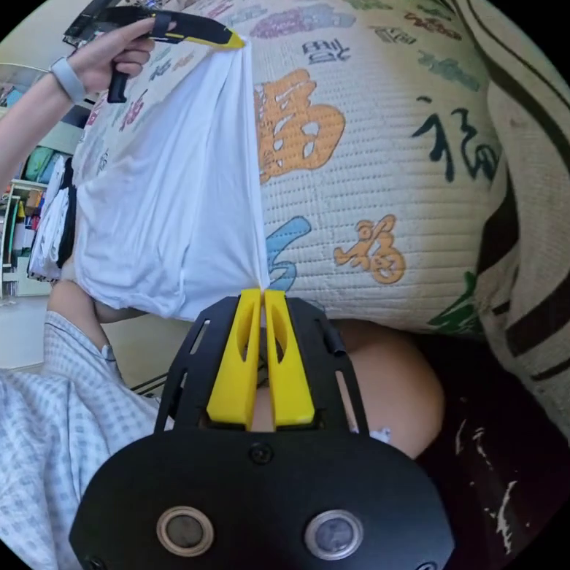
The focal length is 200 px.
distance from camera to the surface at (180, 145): 0.281 meters
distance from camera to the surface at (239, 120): 0.230 meters
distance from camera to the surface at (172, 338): 1.100 meters
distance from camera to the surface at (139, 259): 0.319 meters
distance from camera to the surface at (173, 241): 0.285 meters
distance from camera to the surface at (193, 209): 0.273 meters
